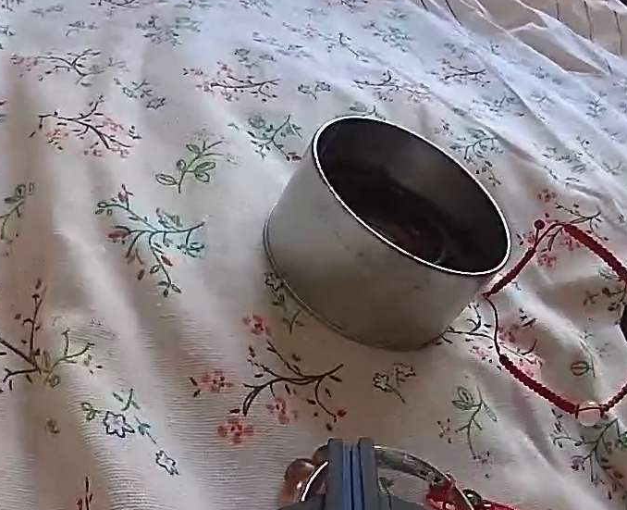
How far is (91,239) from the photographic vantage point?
20.7cm

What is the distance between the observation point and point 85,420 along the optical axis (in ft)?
0.497

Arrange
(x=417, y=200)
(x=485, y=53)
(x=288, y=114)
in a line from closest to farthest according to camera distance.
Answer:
(x=417, y=200) → (x=288, y=114) → (x=485, y=53)

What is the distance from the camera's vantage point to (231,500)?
0.163m

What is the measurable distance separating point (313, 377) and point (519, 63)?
47.5 cm

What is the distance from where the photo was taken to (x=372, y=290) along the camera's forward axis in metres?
0.215

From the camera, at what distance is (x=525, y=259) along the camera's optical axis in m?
0.301

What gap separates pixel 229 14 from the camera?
406 millimetres

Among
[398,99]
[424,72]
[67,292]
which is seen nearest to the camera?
[67,292]

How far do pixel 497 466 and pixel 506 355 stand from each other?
63 millimetres

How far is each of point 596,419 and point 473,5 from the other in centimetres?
57.2

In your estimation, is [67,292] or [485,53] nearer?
[67,292]

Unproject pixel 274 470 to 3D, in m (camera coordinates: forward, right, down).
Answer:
(0.171, -0.013, 0.068)

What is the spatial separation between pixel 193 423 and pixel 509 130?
304 mm

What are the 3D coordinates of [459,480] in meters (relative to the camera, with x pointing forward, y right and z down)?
(0.190, 0.053, 0.081)

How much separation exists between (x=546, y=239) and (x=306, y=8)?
31.1 centimetres

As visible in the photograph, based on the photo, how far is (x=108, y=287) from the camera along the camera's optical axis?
19.5 centimetres

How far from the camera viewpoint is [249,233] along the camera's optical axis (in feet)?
0.811

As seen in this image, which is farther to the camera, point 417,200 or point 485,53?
point 485,53

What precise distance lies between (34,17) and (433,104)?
0.946ft

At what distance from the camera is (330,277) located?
0.220 metres

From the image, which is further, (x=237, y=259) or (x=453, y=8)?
(x=453, y=8)

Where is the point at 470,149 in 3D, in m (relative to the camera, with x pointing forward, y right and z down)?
(0.338, 0.095, -0.066)
